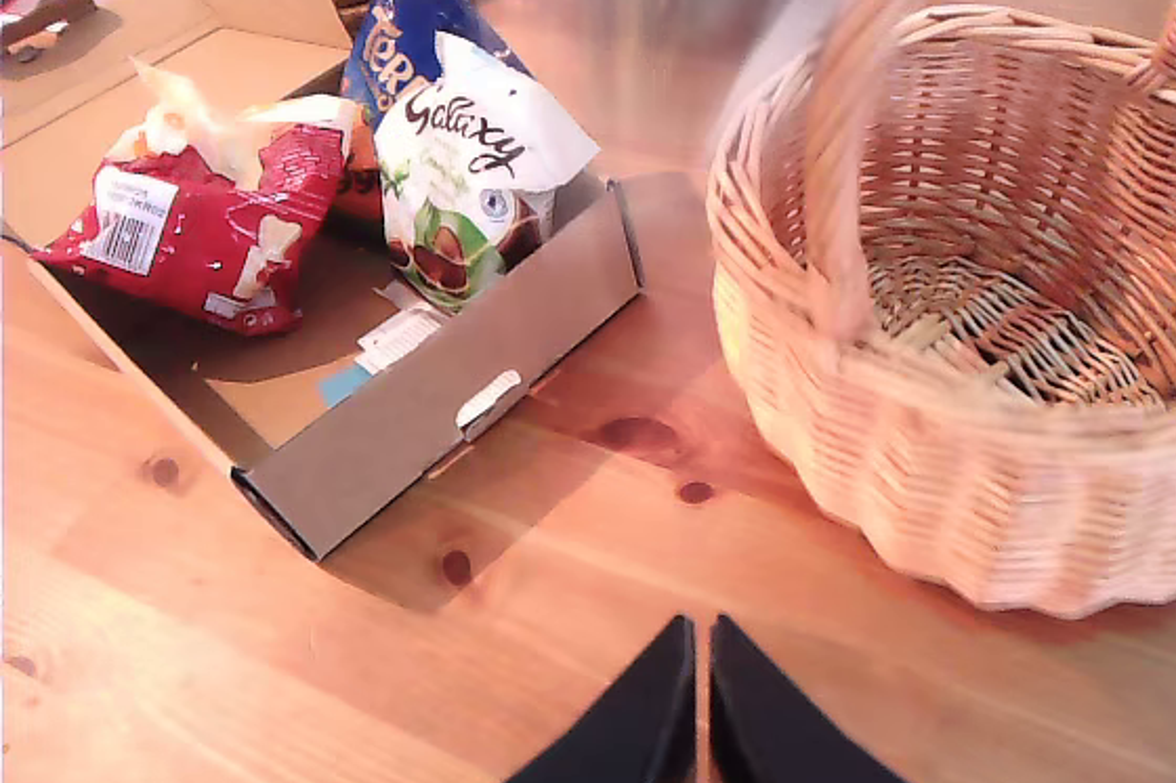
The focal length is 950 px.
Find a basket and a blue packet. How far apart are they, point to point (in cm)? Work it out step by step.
Basket: pixel (1030, 257), depth ≈ 41.7 cm
Blue packet: pixel (416, 5), depth ≈ 45.3 cm
Gap in the image plane ≈ 30.6 cm
Depth gap = 45.3 - 41.7 = 3.6 cm
Distance = sqrt(gap in the image plane^2 + depth gap^2) = sqrt(30.6^2 + 3.6^2) = 30.8 cm
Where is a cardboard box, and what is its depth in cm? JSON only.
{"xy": [240, 19], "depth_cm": 66.6}
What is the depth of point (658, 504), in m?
0.392
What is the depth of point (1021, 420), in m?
0.245
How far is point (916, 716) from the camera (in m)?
0.327
